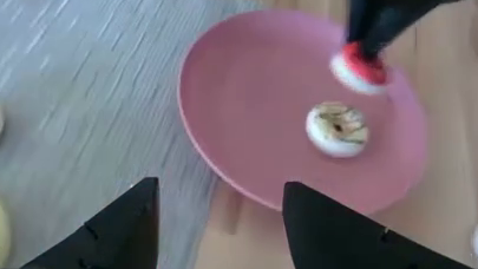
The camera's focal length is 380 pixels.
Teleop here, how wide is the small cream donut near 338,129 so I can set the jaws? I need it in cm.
Something like 4.8 cm.

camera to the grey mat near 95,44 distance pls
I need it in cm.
I'd estimate 34.6 cm.

